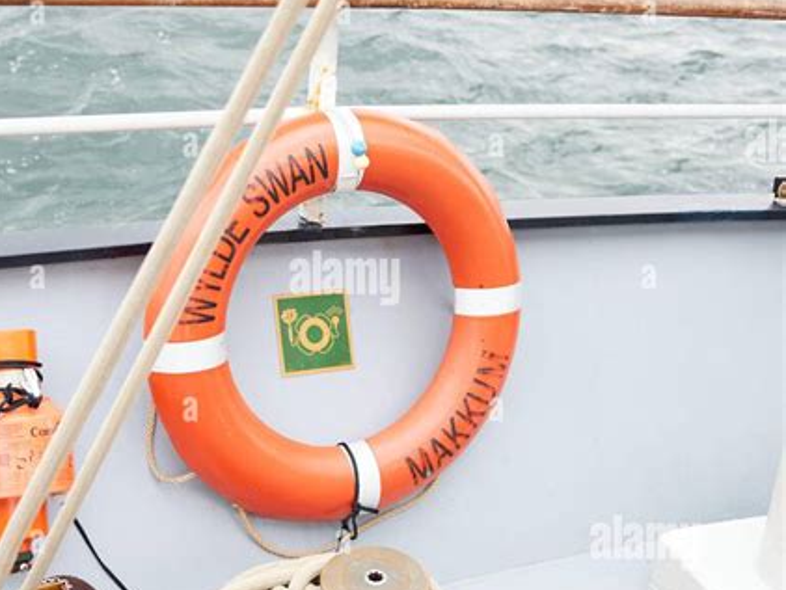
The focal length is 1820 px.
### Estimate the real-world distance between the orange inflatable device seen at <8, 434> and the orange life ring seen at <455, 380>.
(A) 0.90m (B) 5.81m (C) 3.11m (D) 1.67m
(A) 0.90m

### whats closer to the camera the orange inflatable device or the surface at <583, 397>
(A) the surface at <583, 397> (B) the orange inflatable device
(B) the orange inflatable device

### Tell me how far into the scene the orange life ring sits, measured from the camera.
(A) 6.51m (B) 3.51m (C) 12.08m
(B) 3.51m

